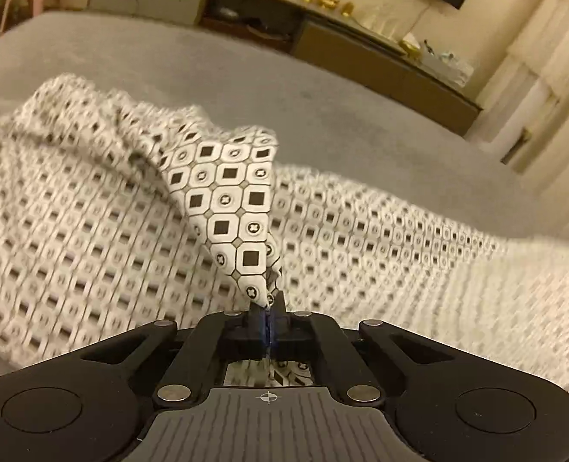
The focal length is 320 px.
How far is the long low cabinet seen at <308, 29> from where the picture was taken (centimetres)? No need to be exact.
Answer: 133 cm.
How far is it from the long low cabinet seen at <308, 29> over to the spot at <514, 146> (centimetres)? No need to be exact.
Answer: 154 cm.
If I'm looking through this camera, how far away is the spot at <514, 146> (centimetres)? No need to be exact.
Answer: 171 cm.
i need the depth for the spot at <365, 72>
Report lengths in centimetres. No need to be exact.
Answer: 149 cm.
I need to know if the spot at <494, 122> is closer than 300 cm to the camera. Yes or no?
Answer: Yes.
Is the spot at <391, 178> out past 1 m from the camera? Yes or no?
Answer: No.
